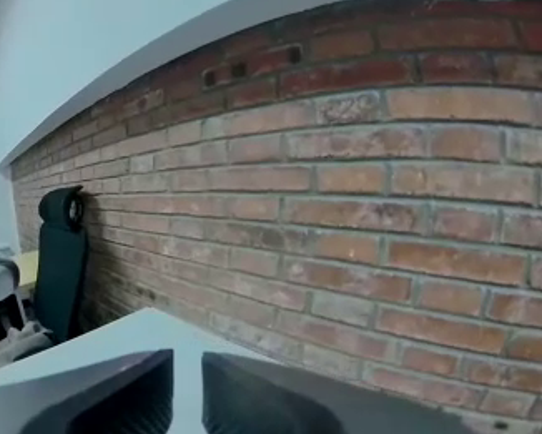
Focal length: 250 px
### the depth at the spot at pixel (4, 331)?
In this image, the depth of the spot at pixel (4, 331) is roughly 73.4 cm.

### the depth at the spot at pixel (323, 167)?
In this image, the depth of the spot at pixel (323, 167) is roughly 45.3 cm.

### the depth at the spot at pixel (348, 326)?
In this image, the depth of the spot at pixel (348, 326) is roughly 46.1 cm.

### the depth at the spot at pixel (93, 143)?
In this image, the depth of the spot at pixel (93, 143) is roughly 74.6 cm.

